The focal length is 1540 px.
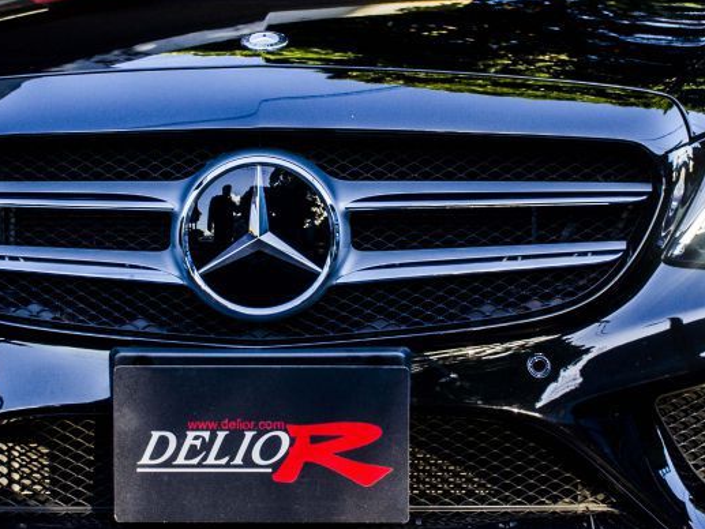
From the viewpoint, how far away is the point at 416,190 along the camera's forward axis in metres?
2.11

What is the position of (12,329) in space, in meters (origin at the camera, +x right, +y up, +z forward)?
(-0.45, -0.08, 2.03)

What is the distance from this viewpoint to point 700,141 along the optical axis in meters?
2.15

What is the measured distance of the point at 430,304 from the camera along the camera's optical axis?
209 centimetres

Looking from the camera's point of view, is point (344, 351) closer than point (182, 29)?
Yes

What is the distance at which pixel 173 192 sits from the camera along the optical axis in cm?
207

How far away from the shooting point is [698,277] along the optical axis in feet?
6.86

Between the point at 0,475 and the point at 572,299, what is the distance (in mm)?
798

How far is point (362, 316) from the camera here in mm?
2066

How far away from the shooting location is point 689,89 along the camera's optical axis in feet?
7.32

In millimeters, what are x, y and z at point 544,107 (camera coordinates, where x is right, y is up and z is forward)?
(269, 221, 2160)

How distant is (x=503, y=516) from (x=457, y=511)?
0.06 m

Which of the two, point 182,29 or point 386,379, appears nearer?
point 386,379

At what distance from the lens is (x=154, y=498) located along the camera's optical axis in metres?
1.99

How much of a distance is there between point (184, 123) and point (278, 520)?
54 centimetres

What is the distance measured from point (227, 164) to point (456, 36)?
49 centimetres

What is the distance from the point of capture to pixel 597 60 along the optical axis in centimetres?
228

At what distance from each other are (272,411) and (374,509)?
0.18 meters

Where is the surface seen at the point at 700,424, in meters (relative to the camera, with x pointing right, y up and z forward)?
(0.47, -0.22, 2.11)

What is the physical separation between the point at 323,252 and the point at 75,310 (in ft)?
1.13
